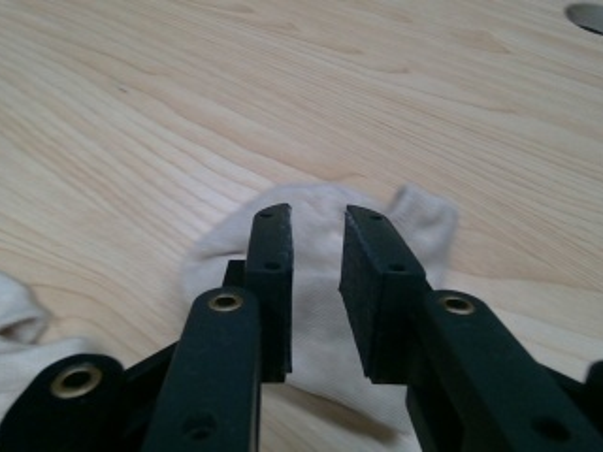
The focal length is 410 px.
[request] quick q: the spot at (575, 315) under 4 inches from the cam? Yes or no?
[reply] No
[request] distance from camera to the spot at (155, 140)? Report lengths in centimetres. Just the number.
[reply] 20.1
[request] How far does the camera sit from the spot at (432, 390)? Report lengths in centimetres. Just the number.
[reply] 6.4
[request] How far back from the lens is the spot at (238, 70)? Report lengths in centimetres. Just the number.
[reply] 24.1
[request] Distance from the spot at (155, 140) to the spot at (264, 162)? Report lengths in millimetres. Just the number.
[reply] 57
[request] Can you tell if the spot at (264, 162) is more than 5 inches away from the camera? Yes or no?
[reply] Yes
